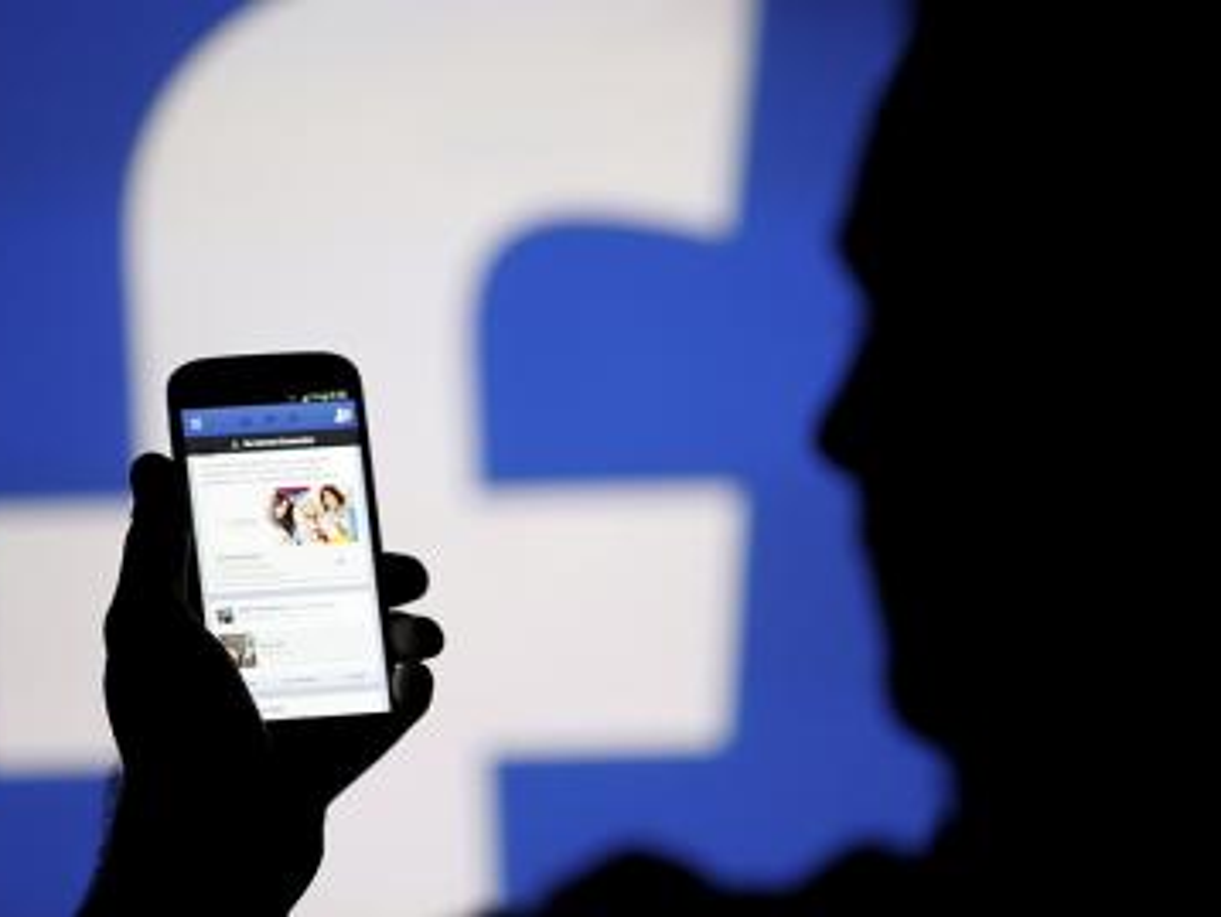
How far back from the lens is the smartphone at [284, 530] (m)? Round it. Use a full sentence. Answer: Relative to the camera, the smartphone at [284, 530] sits at a depth of 0.93 m.
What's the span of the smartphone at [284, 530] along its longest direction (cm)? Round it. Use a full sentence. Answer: The real-world length of the smartphone at [284, 530] comes to approximately 13 cm.
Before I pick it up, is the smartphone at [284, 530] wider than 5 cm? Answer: yep
